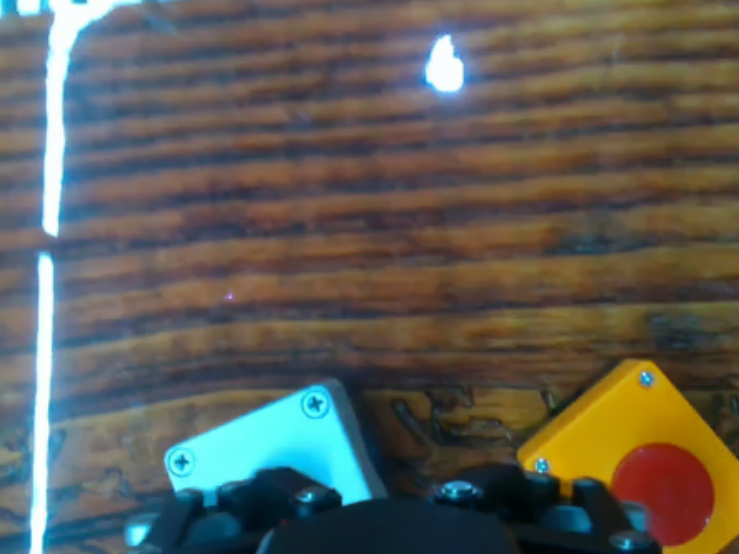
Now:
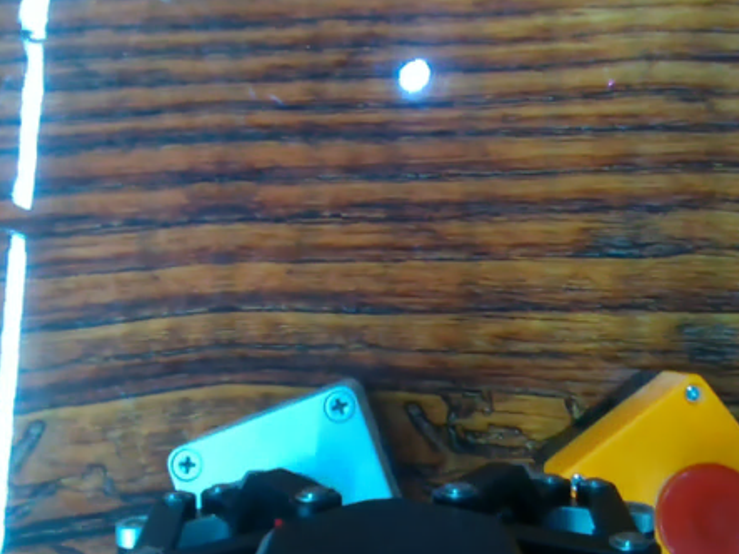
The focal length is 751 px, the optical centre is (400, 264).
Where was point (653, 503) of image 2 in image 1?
[612, 483]
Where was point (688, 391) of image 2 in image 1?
[642, 376]
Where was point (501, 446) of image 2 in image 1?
[482, 437]
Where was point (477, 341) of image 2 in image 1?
[456, 339]
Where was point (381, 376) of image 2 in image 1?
[367, 376]
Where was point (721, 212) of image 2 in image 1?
[683, 206]
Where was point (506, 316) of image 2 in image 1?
[482, 314]
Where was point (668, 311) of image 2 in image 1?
[635, 303]
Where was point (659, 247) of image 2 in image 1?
[625, 242]
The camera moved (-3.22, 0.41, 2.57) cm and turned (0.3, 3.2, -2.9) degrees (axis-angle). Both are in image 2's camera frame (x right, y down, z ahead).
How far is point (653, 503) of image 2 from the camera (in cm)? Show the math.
Match in image 1: (612, 483)
Lens distortion: small
With the camera's turn undone = (612, 483) rotated by (-0.3, -3.2, 2.9) degrees = (556, 494)
Disparity in x = 556 - 653 = -97 px
Pixels from centre = 556 - 400 = 156 px
Depth = (focal length * move right - pixels from centre * move ahead) / disparity = (751 * (-3.22) - 156 * 2.57) / (-97) = (-2418.22 - 400.92) / (-97) = -2819.14 / (-97) = 29.1 cm
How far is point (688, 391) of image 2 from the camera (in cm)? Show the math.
Match in image 1: (642, 376)
Lens distortion: small
With the camera's turn undone = (642, 376) rotated by (-0.3, -3.2, 2.9) degrees = (591, 389)
Disparity in x = 591 - 688 = -97 px
Pixels from centre = 591 - 400 = 191 px
Depth = (focal length * move right - pixels from centre * move ahead) / disparity = (751 * (-3.22) - 191 * 2.57) / (-97) = (-2418.22 - 490.87) / (-97) = -2909.09 / (-97) = 30.0 cm
